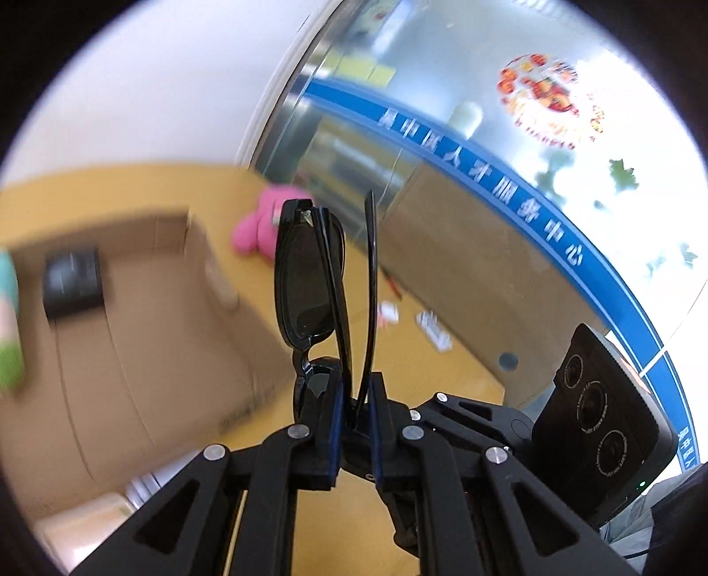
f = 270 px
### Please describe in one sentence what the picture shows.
A black gripper holds a pair of dark sunglasses above a yellowish table bearing an open cardboard box and a pink object, beside a glass panel with a blue strip of white Chinese characters.

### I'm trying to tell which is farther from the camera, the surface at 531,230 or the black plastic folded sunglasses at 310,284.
The surface at 531,230.

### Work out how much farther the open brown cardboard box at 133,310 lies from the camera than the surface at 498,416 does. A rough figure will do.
14 centimetres, approximately.

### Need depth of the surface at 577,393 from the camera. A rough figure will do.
Depth: 10 centimetres.

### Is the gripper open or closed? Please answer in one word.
Closed

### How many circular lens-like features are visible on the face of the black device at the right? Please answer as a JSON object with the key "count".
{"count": 3}

